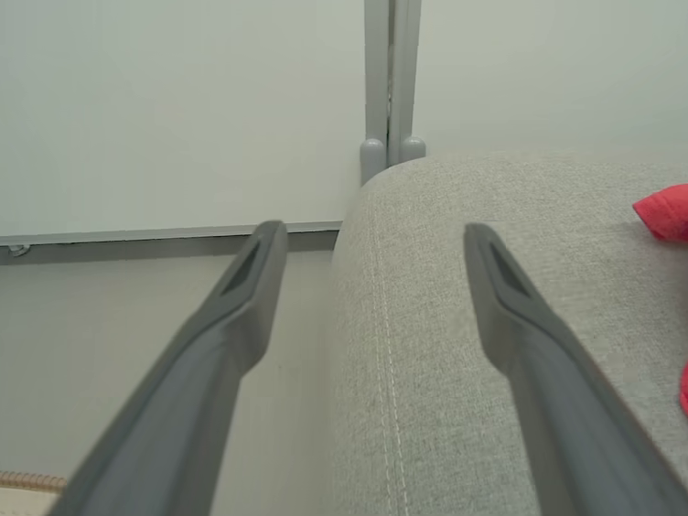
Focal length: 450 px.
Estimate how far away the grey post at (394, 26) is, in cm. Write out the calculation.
True size ≈ 7.7 cm
Edges: (364, 26), (419, 27)
Size in pixels = √((419 − 364)² + (27 − 26)²) = 55 px
Depth = focal length × true size ÷ size in pixels = 450 × 7.7 ÷ 55 = 63.0 cm
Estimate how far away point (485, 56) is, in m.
0.653
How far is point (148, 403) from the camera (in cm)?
6.5
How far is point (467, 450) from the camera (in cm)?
20.2
